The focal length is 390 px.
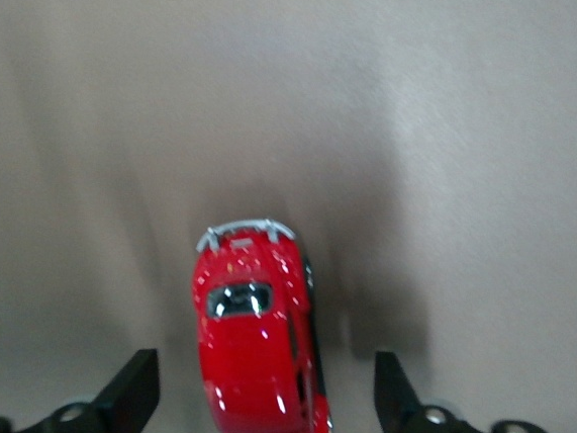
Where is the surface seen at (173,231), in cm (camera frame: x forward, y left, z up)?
(17.2, 5.0, -0.6)

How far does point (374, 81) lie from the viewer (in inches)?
6.01

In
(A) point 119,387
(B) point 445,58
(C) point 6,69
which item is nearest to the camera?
(A) point 119,387

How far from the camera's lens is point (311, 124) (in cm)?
15.8

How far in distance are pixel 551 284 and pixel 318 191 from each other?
10.3cm

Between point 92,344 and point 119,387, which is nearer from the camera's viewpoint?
point 119,387

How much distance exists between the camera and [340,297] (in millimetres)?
168

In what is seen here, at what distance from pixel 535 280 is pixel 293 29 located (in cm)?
14.1

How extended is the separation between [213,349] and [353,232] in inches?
2.84

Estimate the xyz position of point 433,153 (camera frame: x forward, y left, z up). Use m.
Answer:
(0.154, -0.057, 0.025)

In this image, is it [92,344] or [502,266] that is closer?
[502,266]

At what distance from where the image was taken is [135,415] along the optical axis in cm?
12.9

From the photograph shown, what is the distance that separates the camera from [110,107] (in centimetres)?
16.7

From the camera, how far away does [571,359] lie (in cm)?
16.0

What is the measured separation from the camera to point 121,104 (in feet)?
0.54

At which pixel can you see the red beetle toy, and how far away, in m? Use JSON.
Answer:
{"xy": [259, 356], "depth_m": 0.128}

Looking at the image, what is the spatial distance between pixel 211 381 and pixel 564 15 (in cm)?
18.2

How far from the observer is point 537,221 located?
15.3cm
